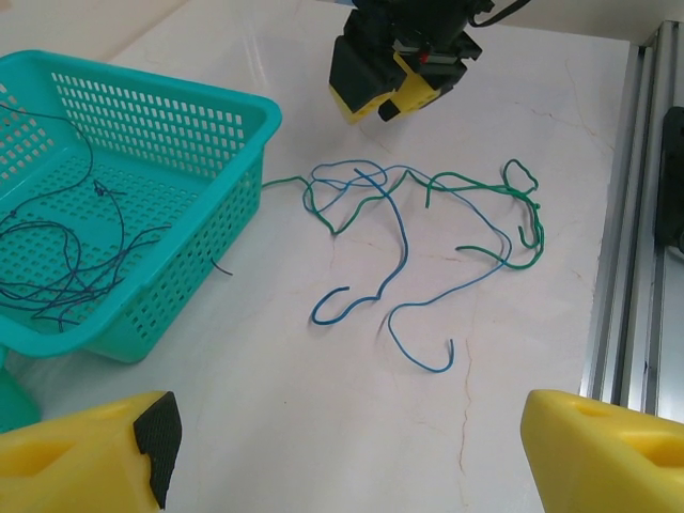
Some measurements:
Q: How should the TCP move, along its own three axes, to reach the basket located at x=191, y=102? (in centimetres) Format: JSON Use signs: + is right and down and forward.
A: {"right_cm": -14.5, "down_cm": -3.2, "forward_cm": 34.4}
Q: I want to know how far the rail located at x=631, y=214 is from the camera. (in centimetres) Format: JSON
A: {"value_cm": 39.7}
Q: Does the rail located at x=631, y=214 lie left or right of the jaws? Format: JSON
A: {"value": "right"}
